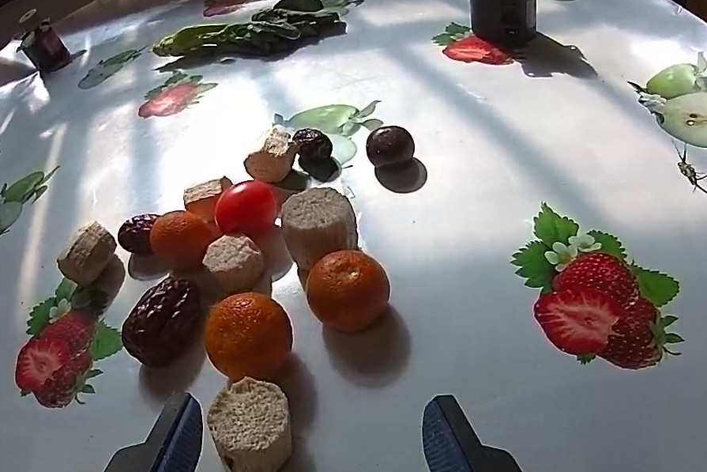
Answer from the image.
Question: Pushing a blind up over this picture from the bottom, which disappears first: the orange at column 349, row 288 or the dark round fruit at column 389, row 145?
Answer: the orange

Question: If the image were flipped vertically, which would be further left, the tomato at column 248, row 206 or the dark round fruit at column 389, row 145?
Answer: the tomato

Question: In image pixels, stepping by dx = x of the dark round fruit at column 389, row 145 minus x of the tomato at column 248, row 206 moves you which way, right or left?
Answer: right

